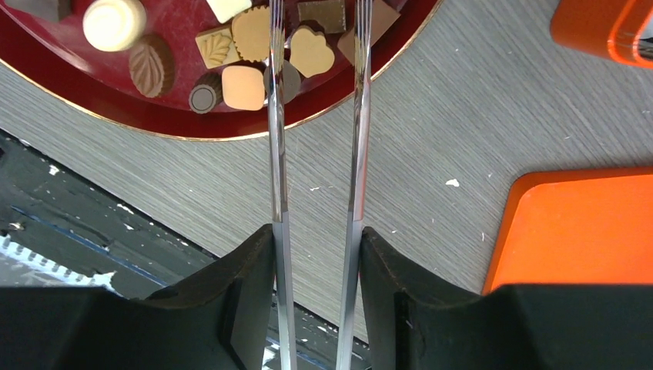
Operator: Is the chocolate seen at (242, 86) positioned to the left or right of the gripper in this frame?
Robot: left
Operator: how far do I still have to push forward to be even with the chocolate seen at (242, 86)
(in inches) Roughly is fine.
Robot: 4 inches
Operator: How far from the tips of my gripper is the red plate seen at (154, 127) (inches)? Roughly is fine.
Robot: 5 inches
Operator: The flat orange lid seen at (577, 232) is on the left or the right of the end effector?
Robot: right
Operator: What's the remaining forward stroke to the flat orange lid seen at (577, 232) (inches)? Roughly is fine.
Robot: 3 inches
